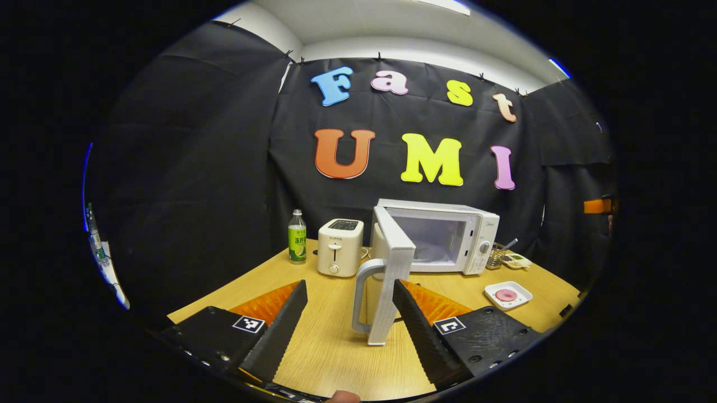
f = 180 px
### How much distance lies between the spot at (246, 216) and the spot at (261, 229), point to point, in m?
0.134

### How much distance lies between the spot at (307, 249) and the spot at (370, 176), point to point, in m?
0.496

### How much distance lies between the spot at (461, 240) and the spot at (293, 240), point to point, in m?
0.540

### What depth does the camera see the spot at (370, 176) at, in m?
0.883

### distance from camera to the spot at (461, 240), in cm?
49.9

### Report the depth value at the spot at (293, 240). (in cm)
52.9

